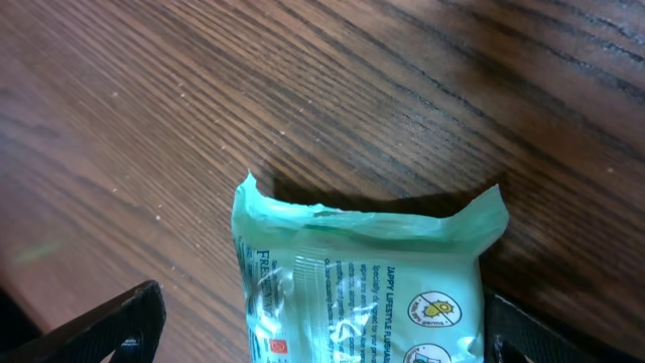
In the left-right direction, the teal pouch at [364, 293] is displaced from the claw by 1.2 centimeters right.
